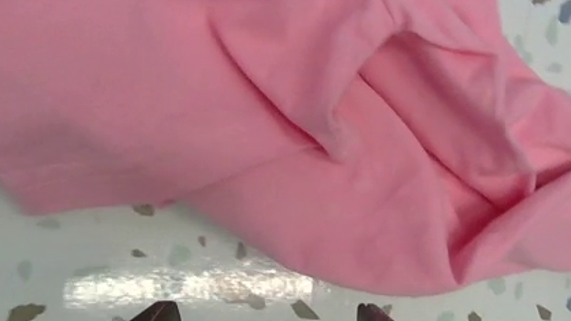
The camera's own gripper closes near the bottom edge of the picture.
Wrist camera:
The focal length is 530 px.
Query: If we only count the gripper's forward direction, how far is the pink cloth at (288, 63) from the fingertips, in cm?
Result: I'd say 12.7 cm.
